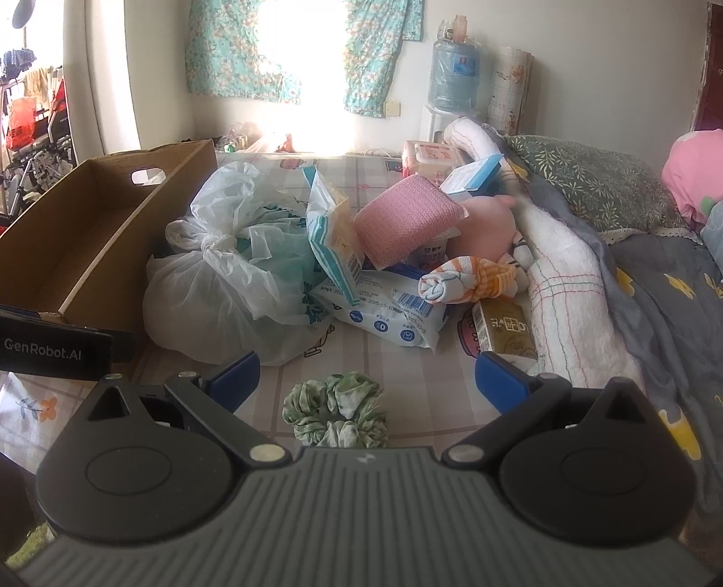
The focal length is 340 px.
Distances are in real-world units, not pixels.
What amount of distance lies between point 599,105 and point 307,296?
232.4 cm

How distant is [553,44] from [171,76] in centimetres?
225.0

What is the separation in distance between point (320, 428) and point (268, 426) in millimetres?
49

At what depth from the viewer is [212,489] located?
0.04 metres

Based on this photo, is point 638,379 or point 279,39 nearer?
point 638,379

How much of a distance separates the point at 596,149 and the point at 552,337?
1.944 ft

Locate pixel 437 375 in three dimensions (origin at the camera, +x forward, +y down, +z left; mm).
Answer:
(300, 91, -65)

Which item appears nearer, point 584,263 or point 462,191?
point 584,263

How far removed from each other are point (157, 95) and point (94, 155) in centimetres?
47.9

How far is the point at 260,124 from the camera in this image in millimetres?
1876

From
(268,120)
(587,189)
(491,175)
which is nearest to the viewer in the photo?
(491,175)

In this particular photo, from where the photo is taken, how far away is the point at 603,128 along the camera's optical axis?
1700mm

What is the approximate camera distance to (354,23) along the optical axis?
1482 millimetres

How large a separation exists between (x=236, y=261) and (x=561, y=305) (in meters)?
0.31

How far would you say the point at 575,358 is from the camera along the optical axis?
260mm

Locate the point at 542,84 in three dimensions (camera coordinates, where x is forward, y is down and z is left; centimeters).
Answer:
(158.9, -116.2, -105.3)

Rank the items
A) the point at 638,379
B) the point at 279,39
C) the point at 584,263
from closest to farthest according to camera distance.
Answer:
1. the point at 638,379
2. the point at 584,263
3. the point at 279,39

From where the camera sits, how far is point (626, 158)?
604 millimetres

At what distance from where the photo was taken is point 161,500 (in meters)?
0.04

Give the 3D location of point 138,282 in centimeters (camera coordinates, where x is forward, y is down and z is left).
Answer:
(29.1, 0.6, 23.5)

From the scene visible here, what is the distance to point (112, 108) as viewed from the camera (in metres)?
1.19

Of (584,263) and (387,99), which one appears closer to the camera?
(584,263)

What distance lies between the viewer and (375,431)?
233mm
